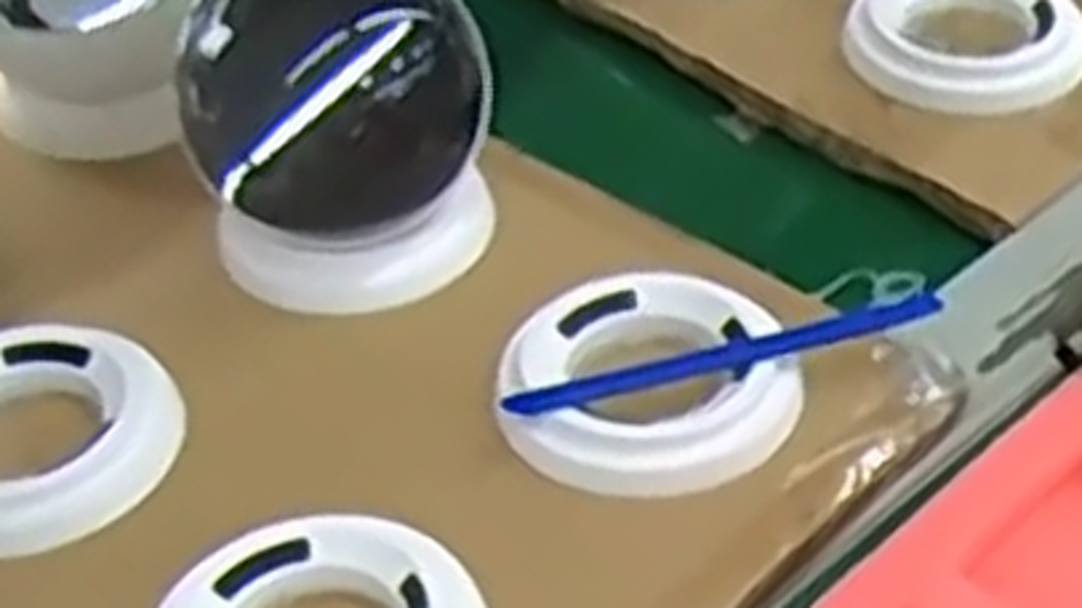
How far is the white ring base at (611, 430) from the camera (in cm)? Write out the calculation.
Edges: (496, 385), (805, 385)
Physical span ~ 7.4 cm
Span in pixels = 805 - 496 = 309 px
Focal length ~ 1830 px
Depth = focal length * physical span / span in pixels = 1830 * 7.4 / 309 = 43.8 cm
